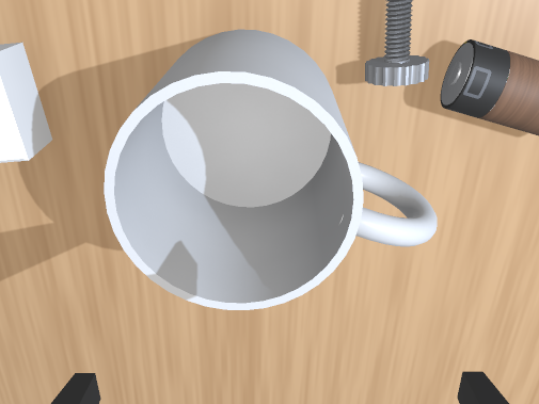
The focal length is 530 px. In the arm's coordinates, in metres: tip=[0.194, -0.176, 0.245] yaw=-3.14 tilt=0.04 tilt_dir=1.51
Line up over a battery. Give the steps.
Battery: pixel (509, 91)
Spot straight below the gripper: (277, 142)
Error right in the picture: about 0.085 m
Error up in the picture: about 0.026 m
Picture right, in the arm's axes = (cos(yaw), sin(yaw)) = (cos(-3.14), sin(-3.14)) = (-1.000, -0.002)
Picture up, in the arm's axes = (-sin(yaw), cos(yaw)) = (0.002, -1.000)
Move = error right * picture right + error up * picture up = 0.085 * (-1.000, -0.002) + 0.026 * (0.002, -1.000) = (-0.085, -0.026) m
Target = tip + move = (0.194, -0.176) + (-0.085, -0.026) = (0.109, -0.202) m
Distance to move = sqrt((-0.085)^2 + (-0.026)^2) = 0.089 m
Lined up already (within 0.02 m)? 0.089 >= 0.02, so no
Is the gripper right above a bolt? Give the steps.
Bolt: pixel (397, 39)
Spot straight below the gripper: (277, 142)
Error right in the picture: about 0.044 m
Error up in the picture: about 0.042 m
Picture right, in the arm's axes = (cos(yaw), sin(yaw)) = (cos(-3.14), sin(-3.14)) = (-1.000, -0.002)
Picture up, in the arm's axes = (-sin(yaw), cos(yaw)) = (0.002, -1.000)
Move = error right * picture right + error up * picture up = 0.044 * (-1.000, -0.002) + 0.042 * (0.002, -1.000) = (-0.044, -0.042) m
Target = tip + move = (0.194, -0.176) + (-0.044, -0.042) = (0.150, -0.218) m
Distance to move = sqrt((-0.044)^2 + (-0.042)^2) = 0.061 m
Lined up (within 0.02 m)? 0.061 >= 0.02, so no
